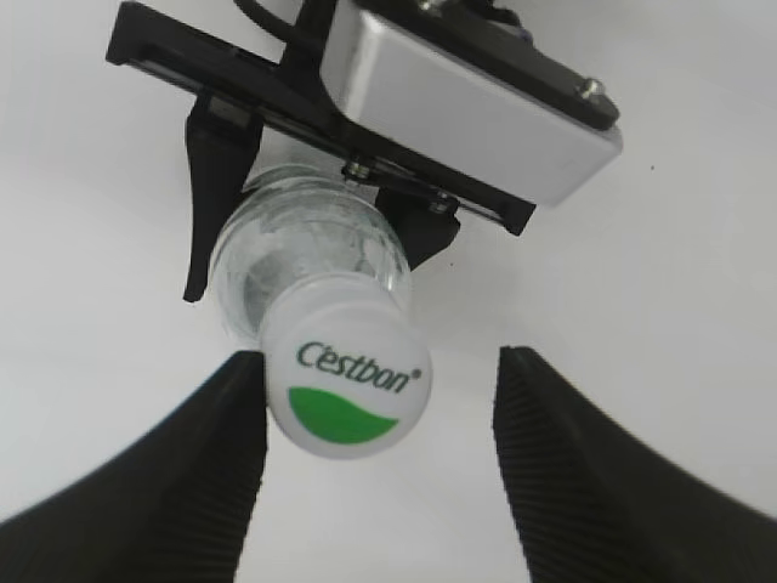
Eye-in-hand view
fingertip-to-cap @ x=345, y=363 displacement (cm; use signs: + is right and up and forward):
-1, 2, -2
